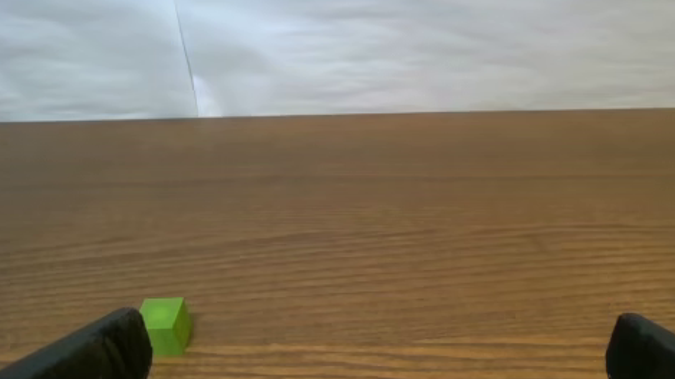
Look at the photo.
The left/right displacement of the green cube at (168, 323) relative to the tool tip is 0.13 metres to the left.
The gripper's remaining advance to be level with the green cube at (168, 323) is 0.15 metres.
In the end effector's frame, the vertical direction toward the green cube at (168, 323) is down.
